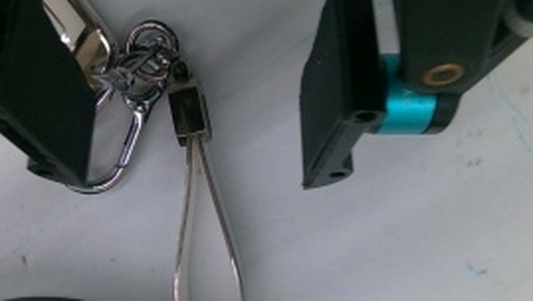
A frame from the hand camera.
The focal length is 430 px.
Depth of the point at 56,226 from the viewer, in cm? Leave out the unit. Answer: 13
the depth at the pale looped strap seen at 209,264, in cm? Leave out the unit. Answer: 14
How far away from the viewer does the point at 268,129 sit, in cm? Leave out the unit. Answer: 13
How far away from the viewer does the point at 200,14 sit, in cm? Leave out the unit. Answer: 13
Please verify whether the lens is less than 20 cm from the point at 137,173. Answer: Yep
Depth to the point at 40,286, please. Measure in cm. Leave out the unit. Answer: 13
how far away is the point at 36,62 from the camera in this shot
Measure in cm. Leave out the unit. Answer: 8
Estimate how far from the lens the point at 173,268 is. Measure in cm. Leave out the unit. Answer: 14
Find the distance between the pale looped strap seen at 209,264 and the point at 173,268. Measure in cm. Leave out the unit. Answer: 1
